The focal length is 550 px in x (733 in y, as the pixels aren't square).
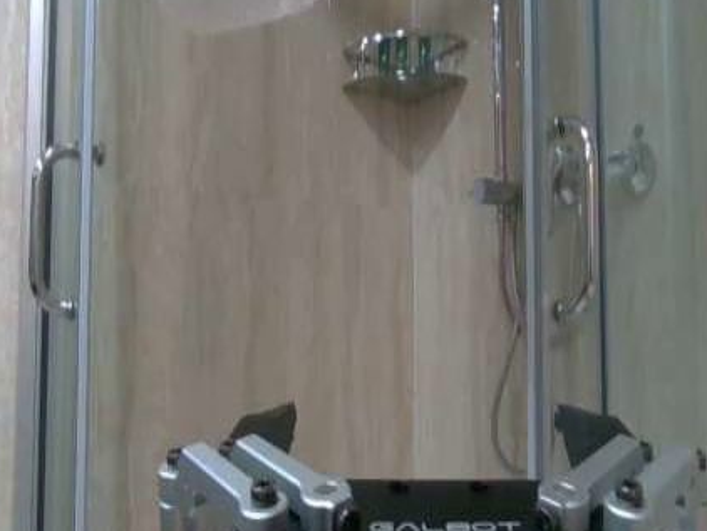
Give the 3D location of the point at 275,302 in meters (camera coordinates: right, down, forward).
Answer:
(-0.179, 0.061, 1.283)

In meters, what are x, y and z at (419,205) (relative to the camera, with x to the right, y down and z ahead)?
(0.177, -0.124, 1.442)

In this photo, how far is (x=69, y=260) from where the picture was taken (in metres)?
0.68

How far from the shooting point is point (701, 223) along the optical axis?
809 mm

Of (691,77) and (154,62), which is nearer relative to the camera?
(691,77)

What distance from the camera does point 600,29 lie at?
0.54 metres

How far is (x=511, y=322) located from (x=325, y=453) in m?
0.51

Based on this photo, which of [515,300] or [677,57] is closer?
[677,57]

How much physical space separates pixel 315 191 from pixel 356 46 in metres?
0.31

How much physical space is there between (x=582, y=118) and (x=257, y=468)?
0.50m

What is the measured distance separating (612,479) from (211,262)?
114.0 cm

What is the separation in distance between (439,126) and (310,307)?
1.556ft

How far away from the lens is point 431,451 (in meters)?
1.36

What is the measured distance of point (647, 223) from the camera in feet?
2.90

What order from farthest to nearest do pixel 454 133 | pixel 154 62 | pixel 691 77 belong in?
pixel 454 133, pixel 154 62, pixel 691 77

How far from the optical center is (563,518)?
124mm

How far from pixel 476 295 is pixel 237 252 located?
550 mm

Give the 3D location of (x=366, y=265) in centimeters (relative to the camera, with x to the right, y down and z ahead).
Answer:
(3.3, -0.3, 140.1)

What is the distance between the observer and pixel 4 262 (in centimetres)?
102.6

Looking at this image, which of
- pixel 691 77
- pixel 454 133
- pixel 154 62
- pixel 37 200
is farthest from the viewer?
pixel 454 133

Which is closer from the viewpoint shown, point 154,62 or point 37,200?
point 37,200

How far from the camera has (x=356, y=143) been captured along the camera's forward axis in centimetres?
139.4

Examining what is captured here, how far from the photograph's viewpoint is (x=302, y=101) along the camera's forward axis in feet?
4.35
